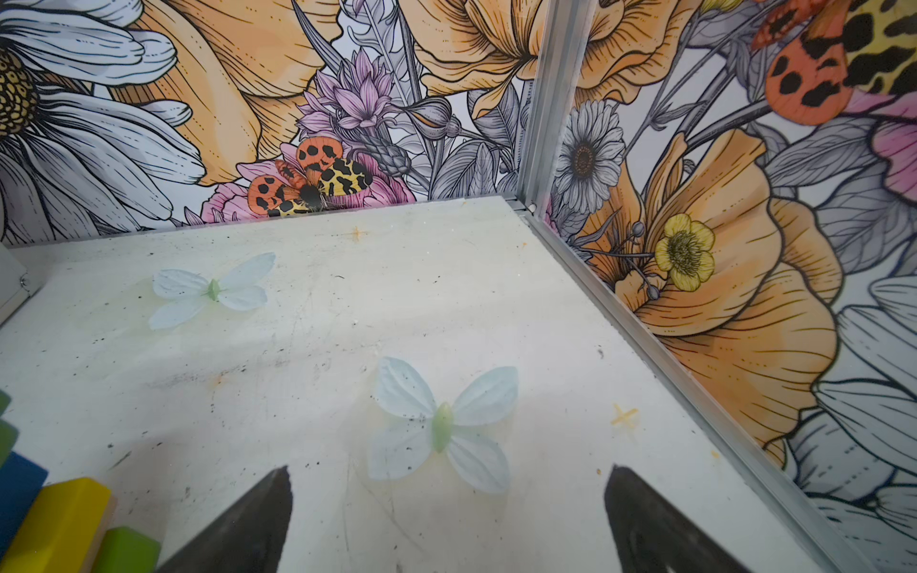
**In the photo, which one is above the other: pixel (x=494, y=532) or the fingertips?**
The fingertips.

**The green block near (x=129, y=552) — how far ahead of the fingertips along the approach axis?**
1.6 cm.

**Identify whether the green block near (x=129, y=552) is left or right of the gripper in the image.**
Left.

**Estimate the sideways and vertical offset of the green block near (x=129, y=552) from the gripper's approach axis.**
13.4 cm to the left; 6.1 cm down.

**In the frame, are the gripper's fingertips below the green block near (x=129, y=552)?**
No.

